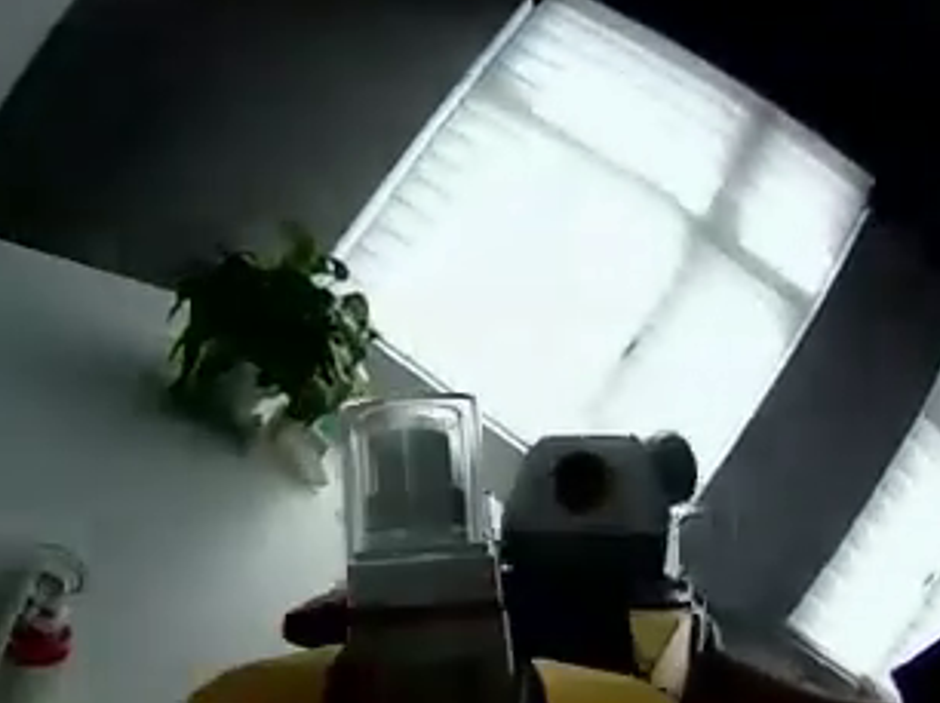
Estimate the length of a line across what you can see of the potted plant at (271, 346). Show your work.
True size ~ 35.0 cm
Edges: (227, 421), (327, 255)
Size in pixels = sqrt((327 - 227)**2 + (421 - 255)**2) = 194 px
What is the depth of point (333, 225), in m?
2.596
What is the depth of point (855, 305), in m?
2.255
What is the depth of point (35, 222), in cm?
278.5
